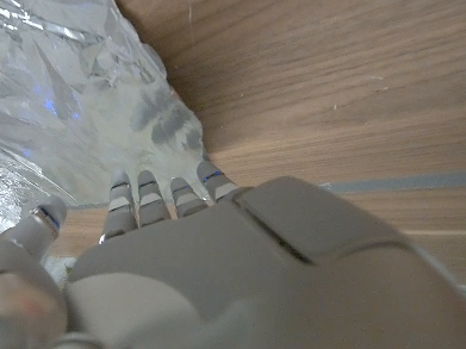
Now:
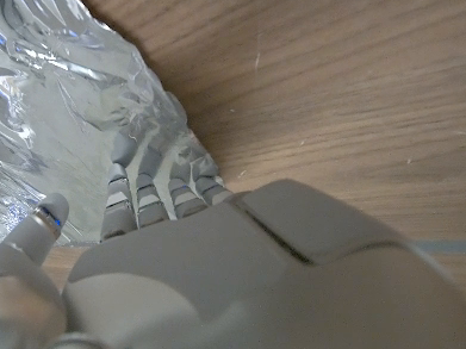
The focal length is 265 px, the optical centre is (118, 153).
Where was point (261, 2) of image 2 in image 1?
out of view
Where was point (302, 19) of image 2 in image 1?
out of view
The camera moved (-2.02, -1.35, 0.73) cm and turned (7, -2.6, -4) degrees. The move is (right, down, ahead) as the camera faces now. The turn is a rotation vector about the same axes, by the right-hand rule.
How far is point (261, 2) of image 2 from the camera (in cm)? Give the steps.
Same point in image 1: out of view, so can't triangulate
Estimated depth ≈ 9.9 cm
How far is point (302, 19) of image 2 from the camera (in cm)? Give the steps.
Same point in image 1: out of view, so can't triangulate
Estimated depth ≈ 10.0 cm
